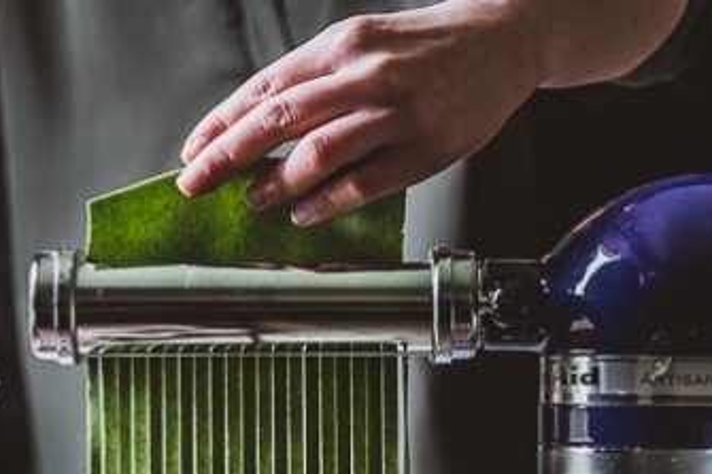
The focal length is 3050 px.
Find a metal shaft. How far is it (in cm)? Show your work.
Pixel: (253, 305)
Edge pixels: (28, 305), (479, 305)
Size in the image = 479 - 28 = 451 px
Actual size ≈ 21.1 cm
Distance = focal length * actual size / size in the image = 3050 * 21.1 / 451 = 142.7 cm
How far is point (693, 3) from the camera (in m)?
1.906
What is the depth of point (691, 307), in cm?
140.5
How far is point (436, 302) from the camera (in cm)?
143.0
